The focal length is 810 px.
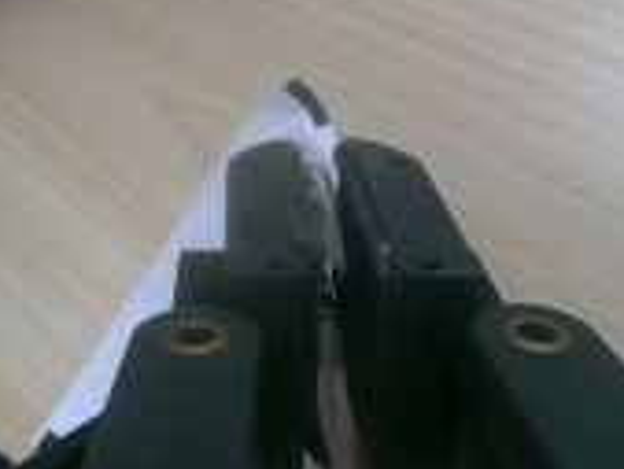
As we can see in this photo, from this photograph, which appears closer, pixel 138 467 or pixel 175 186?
pixel 138 467

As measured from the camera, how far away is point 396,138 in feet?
0.585

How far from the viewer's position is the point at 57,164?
6.87 inches

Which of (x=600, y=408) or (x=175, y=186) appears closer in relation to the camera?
(x=600, y=408)

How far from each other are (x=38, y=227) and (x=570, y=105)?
120mm

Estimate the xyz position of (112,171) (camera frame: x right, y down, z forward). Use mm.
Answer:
(-44, -14, 173)

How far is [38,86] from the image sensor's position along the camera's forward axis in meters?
0.188

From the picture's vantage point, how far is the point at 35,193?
17.0 cm

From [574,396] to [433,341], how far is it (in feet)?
0.051

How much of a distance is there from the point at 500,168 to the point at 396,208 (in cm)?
9.1

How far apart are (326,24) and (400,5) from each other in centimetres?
2.0

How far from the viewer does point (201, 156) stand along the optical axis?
17.5cm

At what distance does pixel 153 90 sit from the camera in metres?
0.187

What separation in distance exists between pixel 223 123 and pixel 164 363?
4.71 inches

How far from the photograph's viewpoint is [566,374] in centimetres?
6.8

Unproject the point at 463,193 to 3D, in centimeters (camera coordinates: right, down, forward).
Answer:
(3.1, -0.9, 17.0)

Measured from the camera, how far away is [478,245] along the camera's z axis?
0.163 meters

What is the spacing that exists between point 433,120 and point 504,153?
0.67 inches

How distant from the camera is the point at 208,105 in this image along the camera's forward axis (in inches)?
7.25

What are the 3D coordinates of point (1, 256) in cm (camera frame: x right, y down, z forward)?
(-6.4, 0.5, 16.1)
